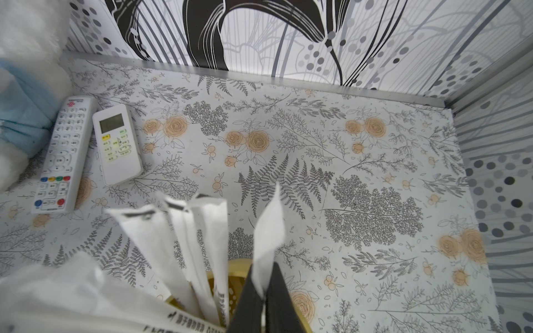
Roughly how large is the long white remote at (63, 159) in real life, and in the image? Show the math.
Real size ≈ 17.7 cm
Edges: (51, 212), (78, 96)
Apparent size = √((78 - 51)² + (212 - 96)²) = 119 px
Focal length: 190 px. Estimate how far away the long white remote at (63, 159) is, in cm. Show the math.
Depth = focal length · real size / apparent size = 190 · 17.7 / 119 = 28.3 cm
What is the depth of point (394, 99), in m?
0.378
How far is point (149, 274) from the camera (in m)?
0.255
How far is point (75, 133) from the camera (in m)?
0.295
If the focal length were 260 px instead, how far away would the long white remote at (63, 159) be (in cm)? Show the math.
Depth = focal length · real size / apparent size = 260 · 17.7 / 119 = 38.7 cm
